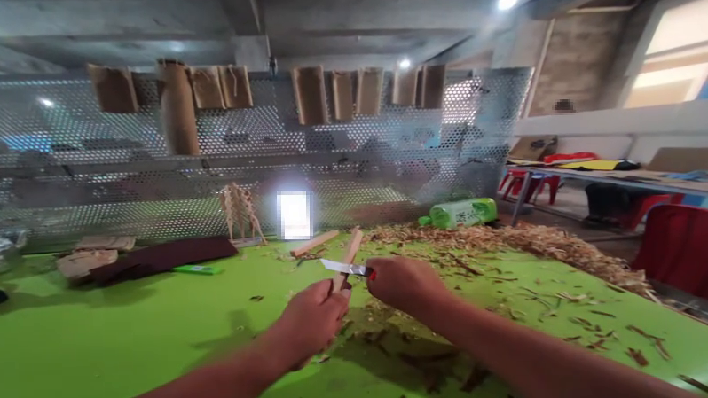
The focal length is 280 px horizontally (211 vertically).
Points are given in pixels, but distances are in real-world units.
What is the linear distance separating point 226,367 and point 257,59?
5063 mm

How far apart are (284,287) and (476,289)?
0.331 m

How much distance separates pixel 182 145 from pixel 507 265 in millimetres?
734

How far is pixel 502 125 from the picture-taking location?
2.691 ft

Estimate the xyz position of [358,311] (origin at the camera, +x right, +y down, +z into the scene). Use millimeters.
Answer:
(7, 228, 405)

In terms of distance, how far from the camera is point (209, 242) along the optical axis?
2.209ft

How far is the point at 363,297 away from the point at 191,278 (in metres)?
0.341

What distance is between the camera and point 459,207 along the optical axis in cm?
78.7

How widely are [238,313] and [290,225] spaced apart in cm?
35.9

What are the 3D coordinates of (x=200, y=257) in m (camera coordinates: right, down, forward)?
(-0.358, 0.178, 0.597)

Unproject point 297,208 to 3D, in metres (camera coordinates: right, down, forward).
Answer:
(-0.153, 0.035, 0.734)

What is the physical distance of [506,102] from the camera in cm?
80.8

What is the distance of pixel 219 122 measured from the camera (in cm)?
611.1

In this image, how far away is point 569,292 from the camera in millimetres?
476

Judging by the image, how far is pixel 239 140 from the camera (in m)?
6.065

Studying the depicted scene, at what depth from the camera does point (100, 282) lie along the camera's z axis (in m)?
0.465

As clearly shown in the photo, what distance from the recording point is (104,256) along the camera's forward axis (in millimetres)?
575

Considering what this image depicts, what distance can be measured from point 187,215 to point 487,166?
120.4 centimetres
